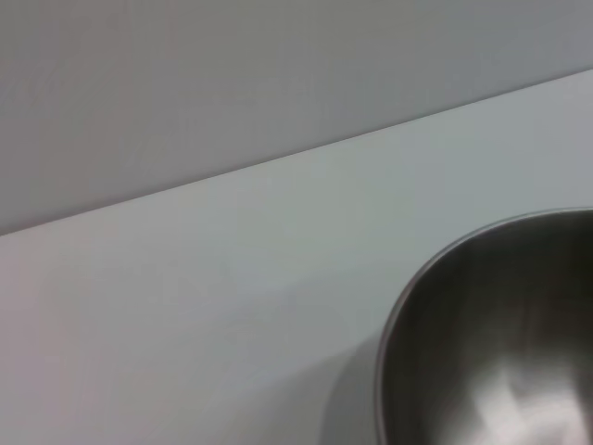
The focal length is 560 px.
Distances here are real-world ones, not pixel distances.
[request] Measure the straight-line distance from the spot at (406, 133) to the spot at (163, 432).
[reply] It's about 31.6 centimetres.
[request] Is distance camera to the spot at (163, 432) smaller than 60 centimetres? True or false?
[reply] True.
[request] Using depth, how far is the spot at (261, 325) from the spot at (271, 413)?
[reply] That's roughly 6.1 centimetres.
